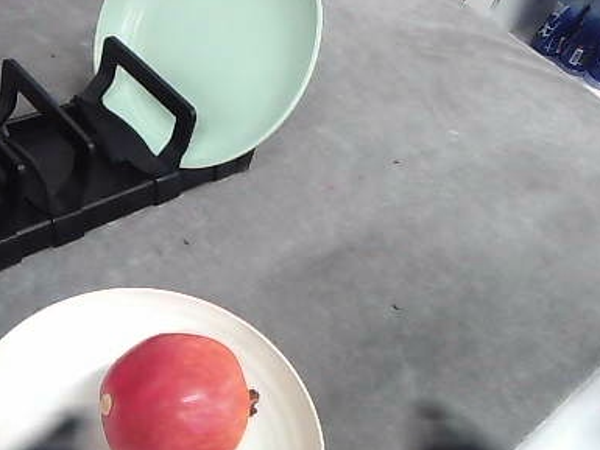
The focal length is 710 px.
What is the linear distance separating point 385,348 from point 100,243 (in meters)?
0.219

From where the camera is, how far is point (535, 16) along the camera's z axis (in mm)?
1842

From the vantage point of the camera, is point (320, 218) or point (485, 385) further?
point (320, 218)

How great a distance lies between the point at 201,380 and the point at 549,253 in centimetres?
41.6

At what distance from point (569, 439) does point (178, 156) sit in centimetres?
35.0

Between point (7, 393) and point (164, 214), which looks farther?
point (164, 214)

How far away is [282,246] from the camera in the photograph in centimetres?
55.5

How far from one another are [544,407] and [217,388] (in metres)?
0.280

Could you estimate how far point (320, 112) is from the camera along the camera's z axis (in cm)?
70.5

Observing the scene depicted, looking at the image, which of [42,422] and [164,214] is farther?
[164,214]

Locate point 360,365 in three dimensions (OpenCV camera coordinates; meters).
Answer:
(0.043, 0.099, 0.496)

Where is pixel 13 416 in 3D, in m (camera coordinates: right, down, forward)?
(-0.157, 0.105, 0.377)

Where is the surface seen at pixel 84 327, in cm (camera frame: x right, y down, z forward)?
(-13.2, 6.3, 42.6)

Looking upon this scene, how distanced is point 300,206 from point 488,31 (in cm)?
49.7

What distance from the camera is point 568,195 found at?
2.415 ft

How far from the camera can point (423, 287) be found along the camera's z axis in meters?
0.572

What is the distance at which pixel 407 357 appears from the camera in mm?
514

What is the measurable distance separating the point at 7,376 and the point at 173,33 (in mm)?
323

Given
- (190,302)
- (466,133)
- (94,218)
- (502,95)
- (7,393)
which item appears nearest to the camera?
(7,393)

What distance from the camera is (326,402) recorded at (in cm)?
46.5

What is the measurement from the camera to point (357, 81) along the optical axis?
0.769 metres

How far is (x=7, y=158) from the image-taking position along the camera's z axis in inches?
16.71

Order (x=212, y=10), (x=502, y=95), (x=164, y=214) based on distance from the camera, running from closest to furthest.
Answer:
(x=164, y=214), (x=212, y=10), (x=502, y=95)
